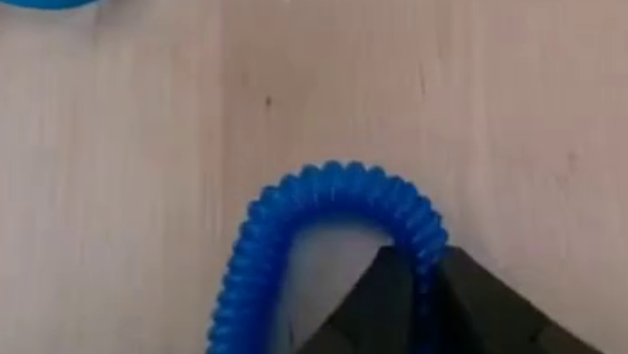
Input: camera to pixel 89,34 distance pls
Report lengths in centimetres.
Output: 11.9 cm
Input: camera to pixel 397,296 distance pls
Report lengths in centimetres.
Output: 8.2 cm
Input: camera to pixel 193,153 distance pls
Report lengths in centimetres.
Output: 11.1 cm
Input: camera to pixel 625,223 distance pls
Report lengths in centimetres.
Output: 9.9 cm
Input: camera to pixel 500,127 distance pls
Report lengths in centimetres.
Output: 10.6 cm
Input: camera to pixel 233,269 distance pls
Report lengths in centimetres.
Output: 10.0 cm
